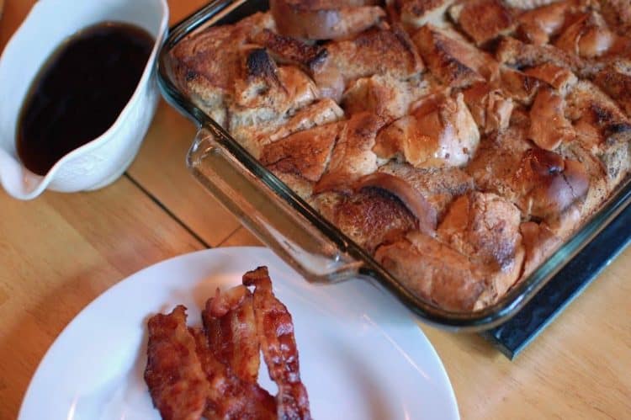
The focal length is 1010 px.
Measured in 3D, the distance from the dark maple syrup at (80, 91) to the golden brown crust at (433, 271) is 23.2 cm.
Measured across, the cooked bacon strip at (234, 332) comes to 2.4 cm.
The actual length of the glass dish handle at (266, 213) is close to 9.9 cm.
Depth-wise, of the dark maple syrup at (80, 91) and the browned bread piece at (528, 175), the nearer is the browned bread piece.
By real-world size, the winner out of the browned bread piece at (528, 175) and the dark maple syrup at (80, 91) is the dark maple syrup.
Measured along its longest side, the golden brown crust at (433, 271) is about 4.9 cm.
